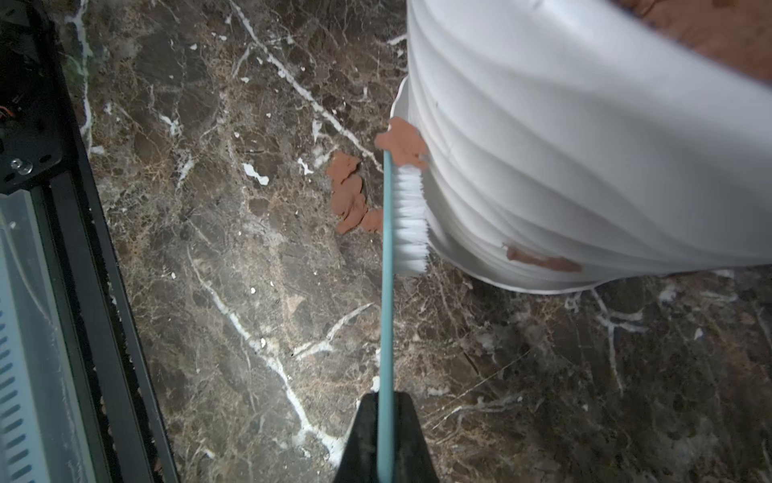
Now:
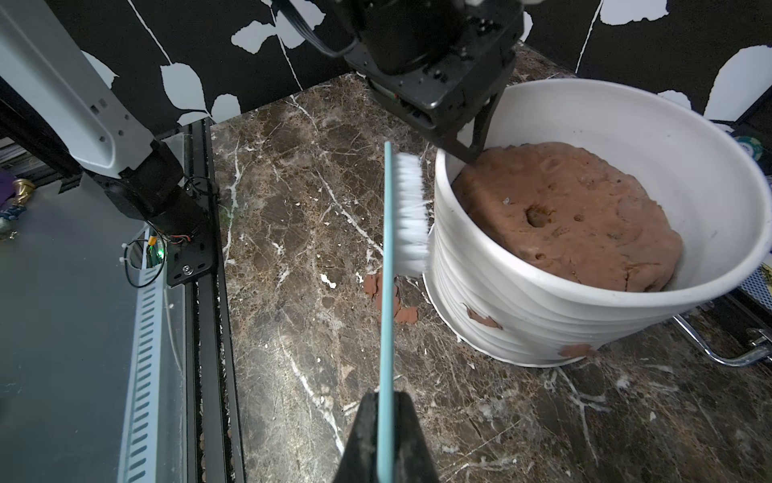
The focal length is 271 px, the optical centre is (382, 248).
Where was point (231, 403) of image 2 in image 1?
[135, 356]
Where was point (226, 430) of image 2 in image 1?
[134, 389]
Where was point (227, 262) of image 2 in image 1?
[92, 151]
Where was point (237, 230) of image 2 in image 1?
[99, 96]
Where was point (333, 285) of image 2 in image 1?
[264, 180]
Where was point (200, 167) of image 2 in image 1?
out of view
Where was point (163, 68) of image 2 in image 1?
out of view
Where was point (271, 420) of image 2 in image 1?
[194, 373]
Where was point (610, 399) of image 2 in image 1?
[649, 316]
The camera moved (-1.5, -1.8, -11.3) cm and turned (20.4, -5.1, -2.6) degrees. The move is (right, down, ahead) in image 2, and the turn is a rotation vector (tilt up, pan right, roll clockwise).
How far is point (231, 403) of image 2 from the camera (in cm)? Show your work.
Match in image 1: (135, 356)
Lens distortion: small, but non-square pixels can throw off triangulation
Depth ~ 30.9 cm
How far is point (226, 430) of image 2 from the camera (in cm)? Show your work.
Match in image 1: (134, 389)
Lens distortion: small, but non-square pixels can throw off triangulation
Depth ~ 29.8 cm
